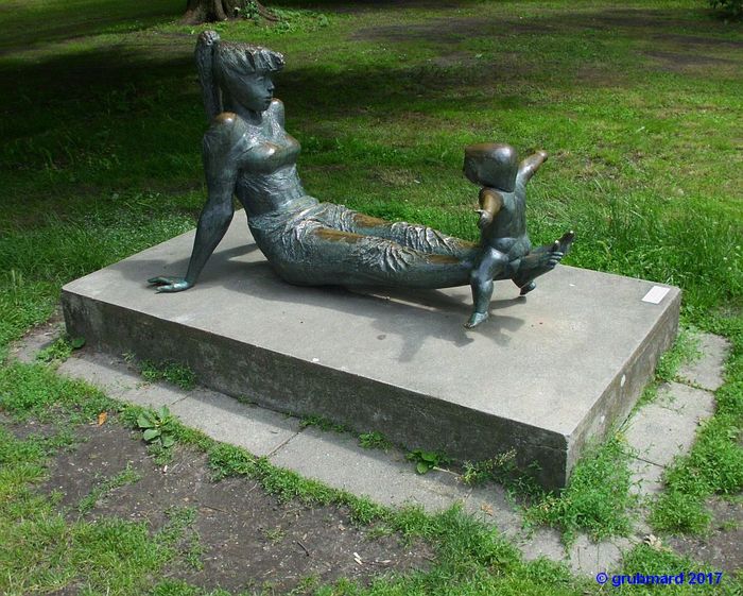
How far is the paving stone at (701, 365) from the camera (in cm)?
457.0
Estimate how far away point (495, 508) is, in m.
3.48
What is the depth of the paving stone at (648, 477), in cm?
363.7
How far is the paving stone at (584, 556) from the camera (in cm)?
321.5
